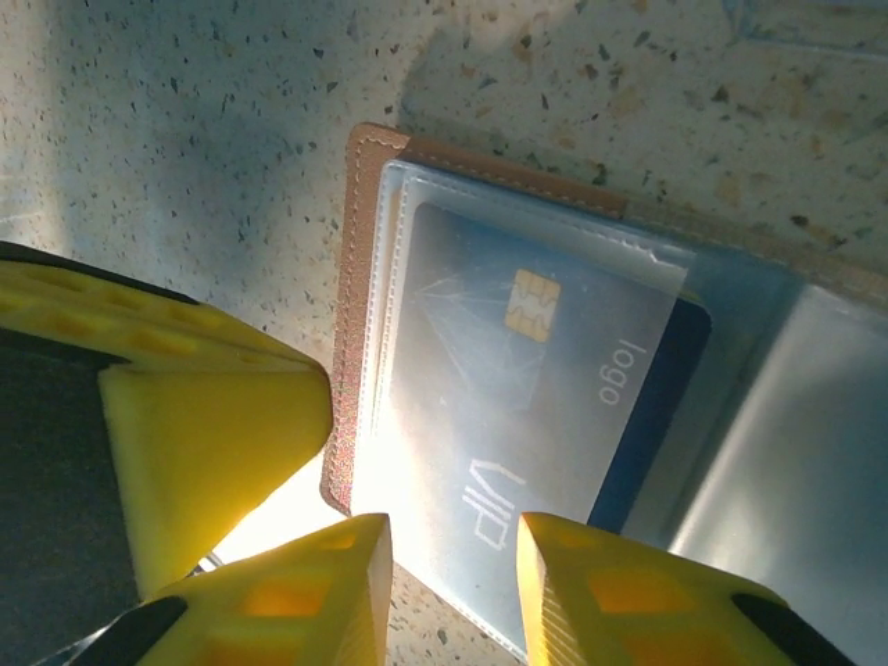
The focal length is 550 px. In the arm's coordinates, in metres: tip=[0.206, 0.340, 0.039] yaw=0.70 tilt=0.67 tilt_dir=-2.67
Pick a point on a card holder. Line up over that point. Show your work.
Card holder: at (358, 251)
Spot straight below the gripper: (504, 495)
Offset right in the image ≈ -0.041 m
Offset up in the image ≈ 0.043 m
Image right, in the arm's axes = (cos(yaw), sin(yaw)) = (cos(0.70), sin(0.70)) = (0.765, 0.644)
Image up, in the arm's axes = (-sin(yaw), cos(yaw)) = (-0.644, 0.765)
Move = offset right × image right + offset up × image up = -0.041 × (0.765, 0.644) + 0.043 × (-0.644, 0.765) = (-0.059, 0.006) m
Target = tip + move = (0.206, 0.340) + (-0.059, 0.006) = (0.147, 0.346) m
Length of the move = √((-0.059)² + 0.006²) = 0.059 m
Lined up before the move (within 0.02 m)? 0.059 ≥ 0.02, so no
